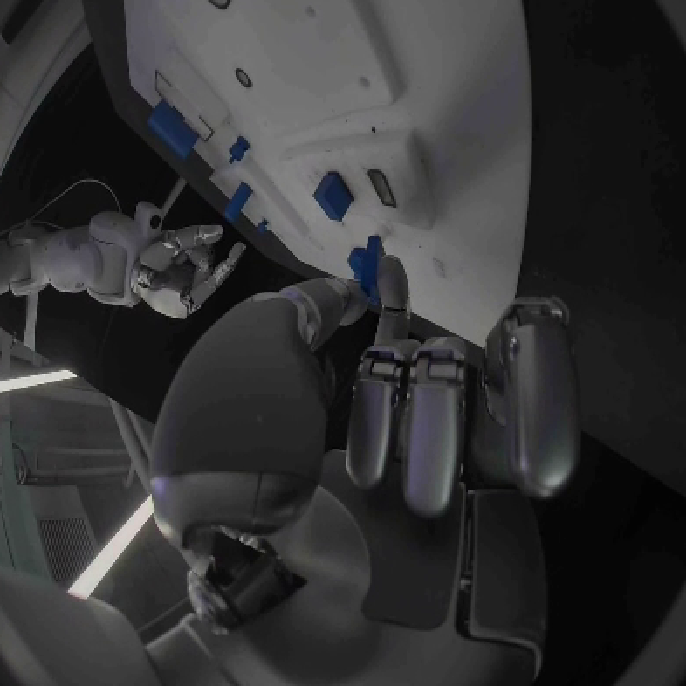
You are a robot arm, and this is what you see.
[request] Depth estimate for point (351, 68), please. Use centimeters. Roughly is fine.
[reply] 7 cm
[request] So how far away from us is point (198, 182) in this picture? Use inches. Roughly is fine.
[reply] 17 in
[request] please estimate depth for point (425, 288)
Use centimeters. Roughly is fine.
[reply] 22 cm
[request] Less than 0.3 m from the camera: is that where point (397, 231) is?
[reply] yes
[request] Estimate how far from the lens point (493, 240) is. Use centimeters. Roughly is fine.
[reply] 11 cm
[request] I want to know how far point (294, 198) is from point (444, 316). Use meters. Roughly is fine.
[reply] 0.19 m
